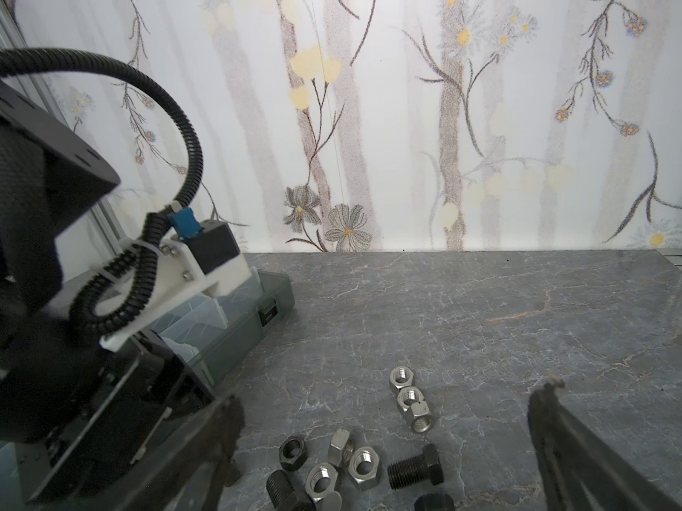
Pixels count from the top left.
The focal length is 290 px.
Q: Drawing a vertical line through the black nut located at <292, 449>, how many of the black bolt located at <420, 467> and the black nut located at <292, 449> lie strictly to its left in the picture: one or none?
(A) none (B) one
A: (A) none
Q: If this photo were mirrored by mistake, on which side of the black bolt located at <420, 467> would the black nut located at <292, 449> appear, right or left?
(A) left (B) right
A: (B) right
